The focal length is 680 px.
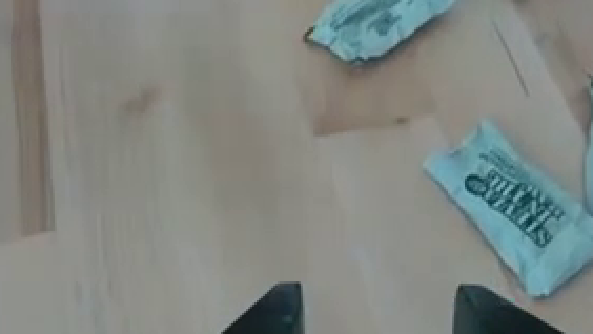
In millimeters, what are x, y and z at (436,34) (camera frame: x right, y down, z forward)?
(52, -49, 253)

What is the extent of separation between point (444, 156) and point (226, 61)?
8.6 cm

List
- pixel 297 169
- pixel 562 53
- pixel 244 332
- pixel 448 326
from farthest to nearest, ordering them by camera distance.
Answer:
1. pixel 562 53
2. pixel 297 169
3. pixel 448 326
4. pixel 244 332

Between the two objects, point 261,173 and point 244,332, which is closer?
point 244,332

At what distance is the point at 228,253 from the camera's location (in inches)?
8.25

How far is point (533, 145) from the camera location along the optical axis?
0.741 ft

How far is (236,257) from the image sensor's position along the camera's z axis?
0.684 feet

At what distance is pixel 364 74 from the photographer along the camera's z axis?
0.24m

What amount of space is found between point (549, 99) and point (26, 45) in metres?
0.19

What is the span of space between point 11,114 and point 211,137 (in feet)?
0.23

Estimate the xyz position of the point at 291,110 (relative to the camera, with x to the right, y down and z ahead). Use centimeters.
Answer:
(-0.2, -1.9, 23.7)

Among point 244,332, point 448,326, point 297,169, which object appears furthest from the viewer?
point 297,169

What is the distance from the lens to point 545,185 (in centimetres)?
21.2

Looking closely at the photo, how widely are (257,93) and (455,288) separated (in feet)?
0.32

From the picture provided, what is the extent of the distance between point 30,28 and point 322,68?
0.11m

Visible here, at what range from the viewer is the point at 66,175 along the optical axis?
8.93 inches

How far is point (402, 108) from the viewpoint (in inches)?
9.28

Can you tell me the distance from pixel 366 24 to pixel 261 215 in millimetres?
86

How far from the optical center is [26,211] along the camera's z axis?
0.22 meters

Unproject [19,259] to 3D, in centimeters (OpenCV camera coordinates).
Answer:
(-8.5, 2.9, 21.1)

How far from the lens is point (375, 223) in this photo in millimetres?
213

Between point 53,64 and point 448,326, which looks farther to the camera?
point 53,64
